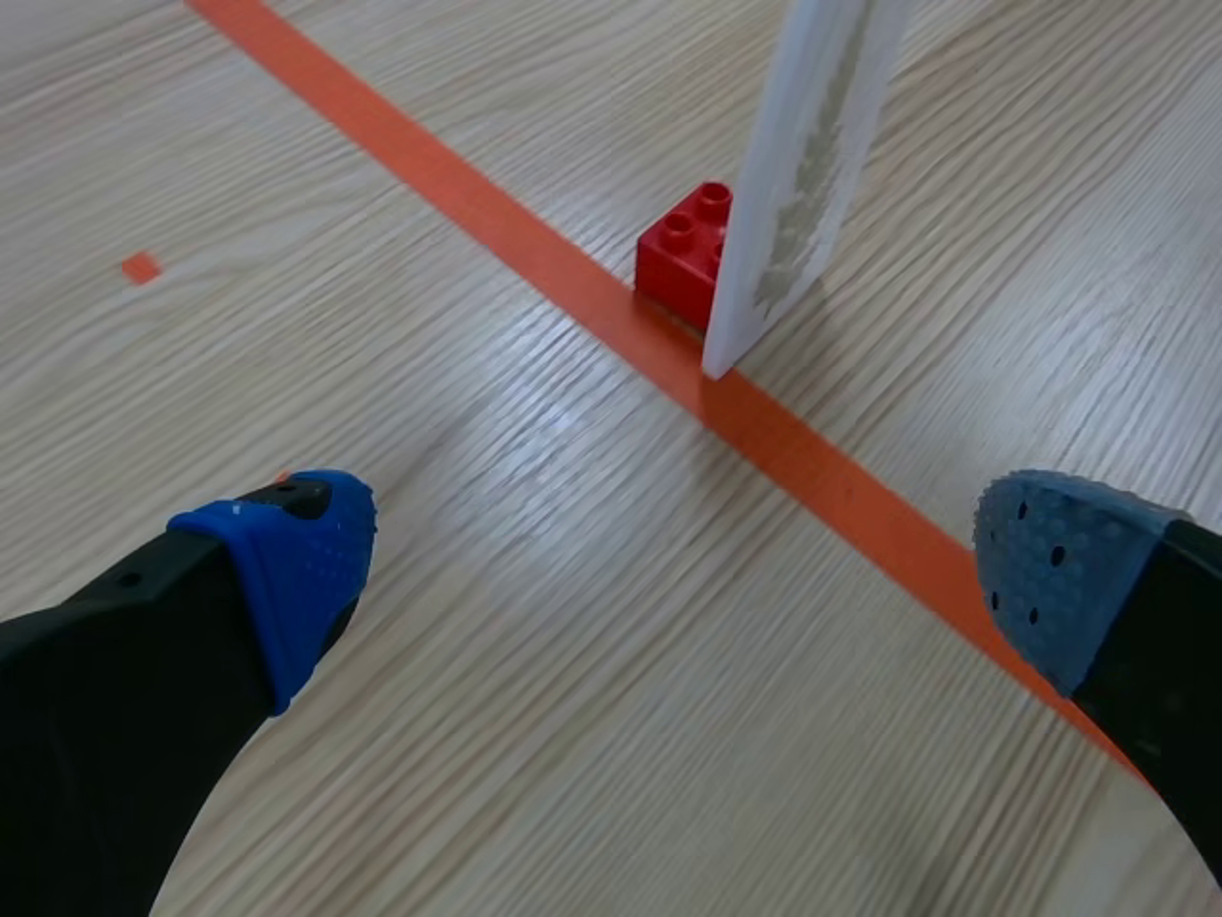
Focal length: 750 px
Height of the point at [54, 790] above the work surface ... 10 cm
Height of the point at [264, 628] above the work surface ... 8 cm
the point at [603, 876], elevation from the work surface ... 0 cm
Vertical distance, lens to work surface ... 16 cm
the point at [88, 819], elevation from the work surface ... 9 cm
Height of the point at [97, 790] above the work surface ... 9 cm
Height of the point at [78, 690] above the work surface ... 10 cm
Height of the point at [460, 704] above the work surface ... 0 cm
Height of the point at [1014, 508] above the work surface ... 8 cm
